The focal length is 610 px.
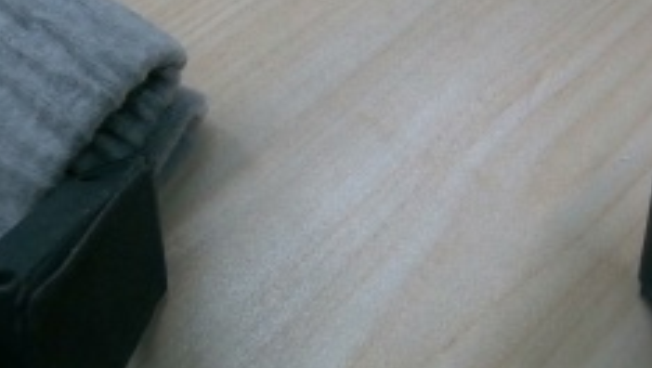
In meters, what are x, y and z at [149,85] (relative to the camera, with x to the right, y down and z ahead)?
(-0.026, -0.015, 0.091)

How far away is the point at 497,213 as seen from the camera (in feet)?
0.364

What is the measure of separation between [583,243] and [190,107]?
7.6 centimetres

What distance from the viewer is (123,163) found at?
0.286ft

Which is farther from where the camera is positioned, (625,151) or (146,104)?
(625,151)

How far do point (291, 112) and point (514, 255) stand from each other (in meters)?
0.050

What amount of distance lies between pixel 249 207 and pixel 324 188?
0.014 m

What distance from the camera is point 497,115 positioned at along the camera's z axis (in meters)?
0.120

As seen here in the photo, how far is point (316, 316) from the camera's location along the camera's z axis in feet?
0.336

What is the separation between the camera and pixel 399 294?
0.341 feet

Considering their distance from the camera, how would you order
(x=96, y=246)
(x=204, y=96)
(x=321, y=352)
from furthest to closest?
1. (x=204, y=96)
2. (x=321, y=352)
3. (x=96, y=246)

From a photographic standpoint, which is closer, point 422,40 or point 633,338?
point 633,338

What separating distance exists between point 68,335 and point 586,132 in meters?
0.098

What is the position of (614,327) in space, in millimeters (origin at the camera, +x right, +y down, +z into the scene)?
(49, 24, 101)

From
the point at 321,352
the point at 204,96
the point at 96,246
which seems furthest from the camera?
the point at 204,96

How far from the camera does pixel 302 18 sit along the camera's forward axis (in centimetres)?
13.2

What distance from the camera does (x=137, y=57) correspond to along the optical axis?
90mm

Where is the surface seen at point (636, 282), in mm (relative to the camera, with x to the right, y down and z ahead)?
(54, 17, 104)

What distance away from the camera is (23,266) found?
0.063m

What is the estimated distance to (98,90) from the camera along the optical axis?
0.303 feet

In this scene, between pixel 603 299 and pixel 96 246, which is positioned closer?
pixel 96 246

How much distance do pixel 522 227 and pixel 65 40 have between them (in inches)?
3.30
